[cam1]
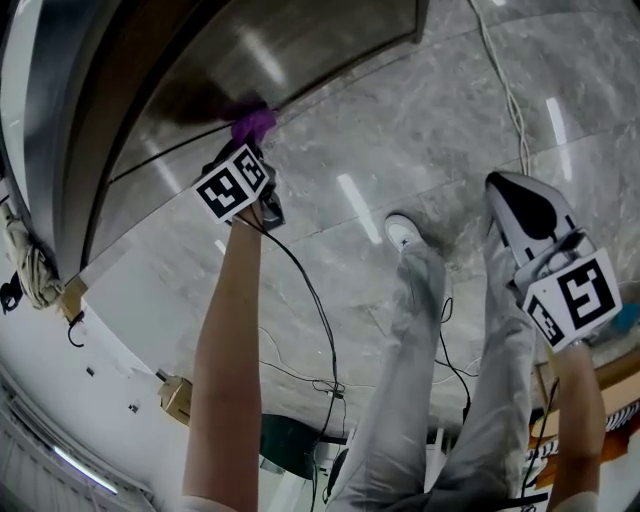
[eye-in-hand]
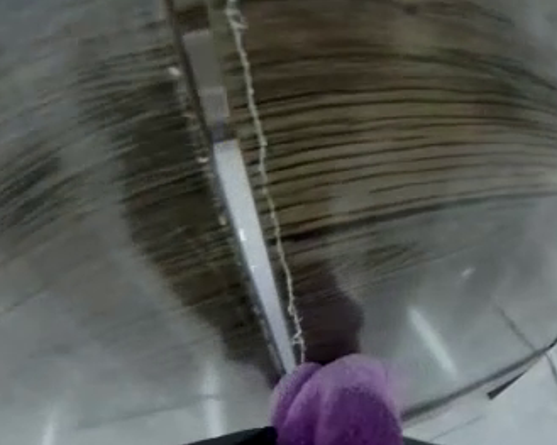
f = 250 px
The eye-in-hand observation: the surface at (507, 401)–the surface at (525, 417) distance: 5.5 centimeters
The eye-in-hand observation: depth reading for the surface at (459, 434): 29.4 centimeters
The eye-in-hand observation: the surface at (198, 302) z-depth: 14.9 centimeters
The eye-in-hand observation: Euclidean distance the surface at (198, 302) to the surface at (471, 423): 54.7 centimeters
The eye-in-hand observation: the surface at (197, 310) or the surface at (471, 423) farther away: the surface at (471, 423)
